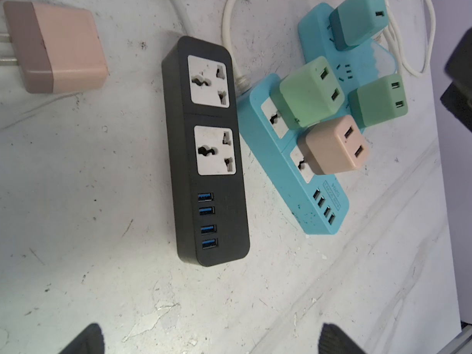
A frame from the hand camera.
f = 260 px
**Question:** From the camera's viewpoint, should the green adapter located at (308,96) be moved right or left to close the sideways gap to the black power strip?
A. left B. right
**Answer:** A.

**Question:** To have a horizontal scan of the image reach the green adapter only after the black power strip, should it begin at the left or right edge?
A. right B. left
**Answer:** B.

**Question:** If you read the image row by row starting at the bottom edge, which of the green adapter or the black power strip comes up first?
A. the black power strip B. the green adapter
**Answer:** A.

